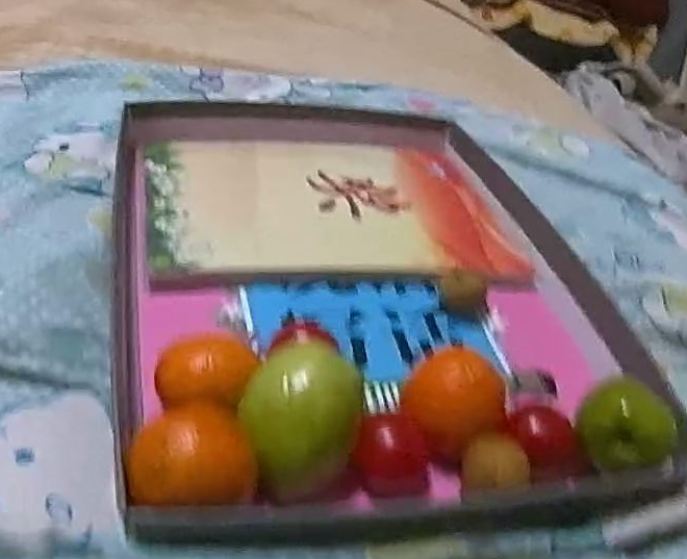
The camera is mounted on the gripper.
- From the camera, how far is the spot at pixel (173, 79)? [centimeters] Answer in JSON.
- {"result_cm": 47.3}
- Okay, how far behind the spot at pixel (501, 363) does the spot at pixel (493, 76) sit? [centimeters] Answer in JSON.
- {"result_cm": 44.8}
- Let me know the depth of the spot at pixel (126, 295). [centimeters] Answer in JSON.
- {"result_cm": 25.9}
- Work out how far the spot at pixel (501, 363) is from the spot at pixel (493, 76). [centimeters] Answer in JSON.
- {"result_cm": 54.3}
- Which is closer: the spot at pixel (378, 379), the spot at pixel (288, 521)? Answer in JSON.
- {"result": "spot at pixel (288, 521)"}
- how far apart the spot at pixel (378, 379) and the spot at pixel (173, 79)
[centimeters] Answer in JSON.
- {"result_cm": 32.1}
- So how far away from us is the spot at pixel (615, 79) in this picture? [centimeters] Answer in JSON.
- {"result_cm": 153.2}
